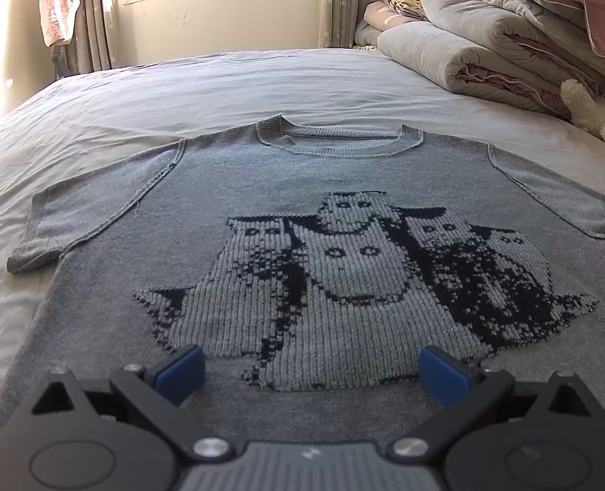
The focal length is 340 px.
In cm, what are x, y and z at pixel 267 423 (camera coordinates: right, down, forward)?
(-1.5, 7.2, 12.4)

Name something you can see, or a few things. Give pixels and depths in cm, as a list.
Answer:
- grey short-sleeved knit sweater (314,238): 22.3 cm

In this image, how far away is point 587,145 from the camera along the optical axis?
0.467 meters

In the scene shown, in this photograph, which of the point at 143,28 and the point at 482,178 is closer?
the point at 482,178

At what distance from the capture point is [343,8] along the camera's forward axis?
182.7 cm

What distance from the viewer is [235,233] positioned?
0.228m

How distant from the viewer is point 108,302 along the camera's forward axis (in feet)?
0.579

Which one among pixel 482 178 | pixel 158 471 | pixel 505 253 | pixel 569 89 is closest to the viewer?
pixel 158 471

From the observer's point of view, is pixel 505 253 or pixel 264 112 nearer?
pixel 505 253

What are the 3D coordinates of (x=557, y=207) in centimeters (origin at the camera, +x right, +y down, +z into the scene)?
(25.7, -4.4, 27.4)

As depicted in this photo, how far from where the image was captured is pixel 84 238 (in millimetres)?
219

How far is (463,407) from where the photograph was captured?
67 millimetres

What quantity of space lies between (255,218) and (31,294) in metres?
0.174

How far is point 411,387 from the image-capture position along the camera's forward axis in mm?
137

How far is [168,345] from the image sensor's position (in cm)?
15.5

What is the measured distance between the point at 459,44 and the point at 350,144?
0.519m

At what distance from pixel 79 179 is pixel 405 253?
0.328 metres

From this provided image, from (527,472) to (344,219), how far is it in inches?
8.22
